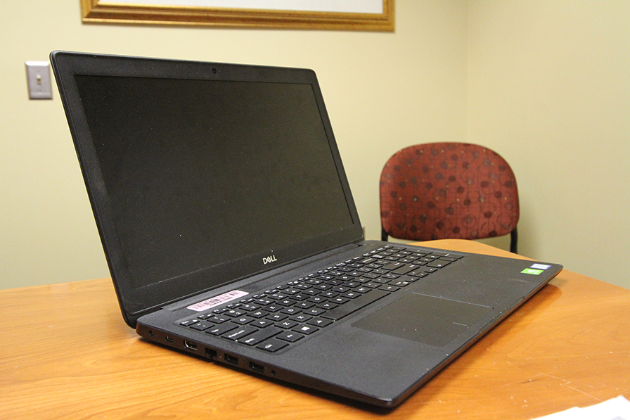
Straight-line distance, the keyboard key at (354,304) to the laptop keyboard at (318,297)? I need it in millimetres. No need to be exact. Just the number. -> 36
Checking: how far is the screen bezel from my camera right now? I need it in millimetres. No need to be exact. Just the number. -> 662
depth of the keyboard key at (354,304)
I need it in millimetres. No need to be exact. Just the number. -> 661
